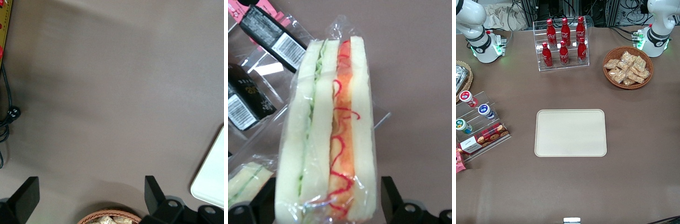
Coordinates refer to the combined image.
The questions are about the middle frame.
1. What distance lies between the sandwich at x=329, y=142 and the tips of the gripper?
4.9 centimetres, roughly.
